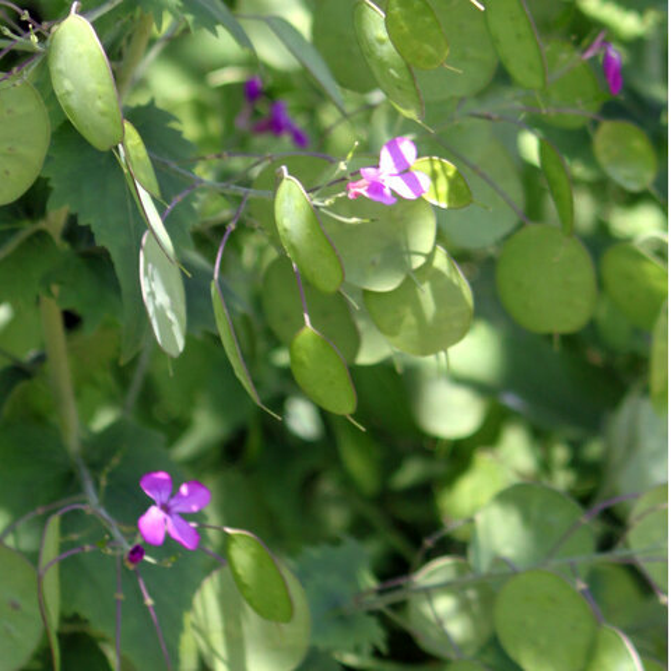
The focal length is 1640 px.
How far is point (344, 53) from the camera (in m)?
0.655
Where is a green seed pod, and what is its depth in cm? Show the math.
Pixel: (85, 83)
Edge pixels: (65, 20), (106, 148)
Size in pixels = √((106 - 65)² + (148 - 20)²) = 134 px
Actual size ≈ 4.0 cm
Distance from the camera = focal length × actual size / size in pixels = 1640 × 4.0 / 134 = 49.0 cm
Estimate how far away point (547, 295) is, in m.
0.623
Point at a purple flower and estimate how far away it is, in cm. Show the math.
Pixel: (392, 175)
Edge pixels: (351, 199), (415, 158)
Size in pixels = √((415 - 351)² + (199 - 158)²) = 76 px
Actual size ≈ 2.5 cm
Distance from the camera = focal length × actual size / size in pixels = 1640 × 2.5 / 76 = 53.9 cm
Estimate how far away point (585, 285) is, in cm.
62.0
